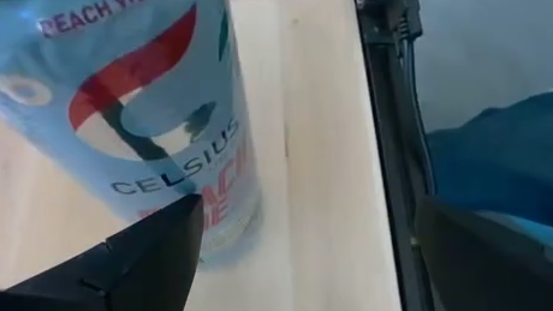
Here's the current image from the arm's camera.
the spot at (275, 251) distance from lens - 19 centimeters.
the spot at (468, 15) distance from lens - 133 centimeters.
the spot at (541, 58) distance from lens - 127 centimeters.
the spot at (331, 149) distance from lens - 22 centimeters.
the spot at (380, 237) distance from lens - 20 centimeters.
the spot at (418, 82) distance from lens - 121 centimeters.
